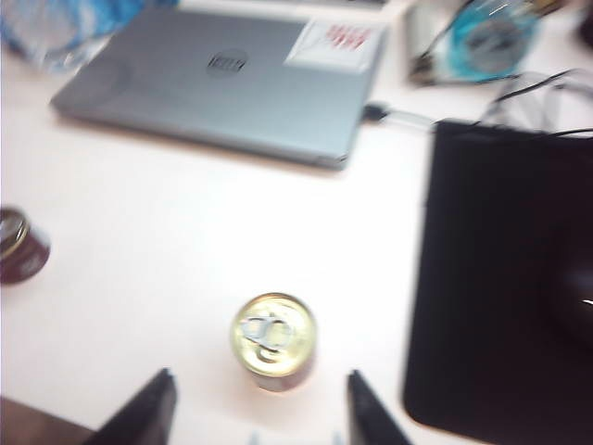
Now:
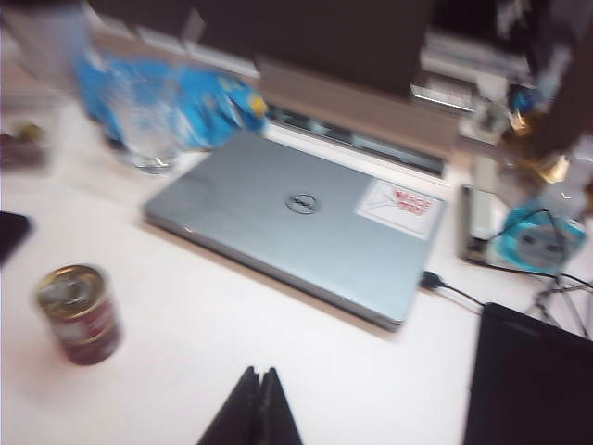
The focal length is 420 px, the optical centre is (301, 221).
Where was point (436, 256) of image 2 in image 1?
[382, 87]
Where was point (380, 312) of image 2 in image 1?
[320, 151]
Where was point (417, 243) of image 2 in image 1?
[357, 77]
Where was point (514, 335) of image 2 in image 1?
[469, 145]
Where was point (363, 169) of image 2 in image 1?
[295, 14]
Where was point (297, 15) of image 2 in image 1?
out of view
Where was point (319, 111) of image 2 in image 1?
out of view
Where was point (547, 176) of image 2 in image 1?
out of view
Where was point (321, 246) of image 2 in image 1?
[252, 100]
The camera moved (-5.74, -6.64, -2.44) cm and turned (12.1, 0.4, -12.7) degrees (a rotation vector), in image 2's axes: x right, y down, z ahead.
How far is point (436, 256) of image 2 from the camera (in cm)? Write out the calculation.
Same point in image 1: (382, 87)
Lens distortion: small
With the camera's turn undone = (382, 87) rotated by (-12.1, -0.4, 12.7) degrees = (393, 199)
Shift in y = 199 - 256 = -57 px
Pixels from centre = 199 - 221 = -22 px
Depth = (focal length * move down - pixels from centre * move ahead) / shift = (420 * (-6.64) - (-22) * (-2.44)) / (-57) = (-2788.8 - 53.68) / (-57) = -2842.48 / (-57) = 49.9 cm
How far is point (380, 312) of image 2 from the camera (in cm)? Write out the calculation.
Same point in image 1: (320, 151)
Lens distortion: small
With the camera's turn undone = (320, 151) rotated by (-12.1, -0.4, 12.7) degrees = (322, 245)
Shift in y = 245 - 312 = -67 px
Pixels from centre = 245 - 221 = 24 px
Depth = (focal length * move down - pixels from centre * move ahead) / shift = (420 * (-6.64) - 24 * (-2.44)) / (-67) = (-2788.8 - (-58.56)) / (-67) = -2730.24 / (-67) = 40.7 cm
